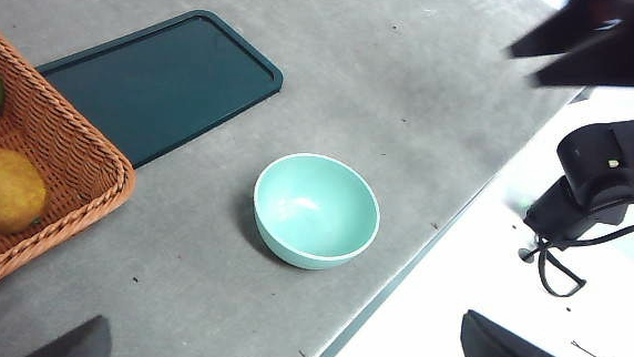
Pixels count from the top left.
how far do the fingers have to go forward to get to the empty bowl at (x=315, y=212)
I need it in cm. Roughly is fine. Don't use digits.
thirty-eight centimetres
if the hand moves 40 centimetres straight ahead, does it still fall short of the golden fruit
no
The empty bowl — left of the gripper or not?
no
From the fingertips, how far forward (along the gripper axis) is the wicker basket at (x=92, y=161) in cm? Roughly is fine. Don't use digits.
thirty-two centimetres
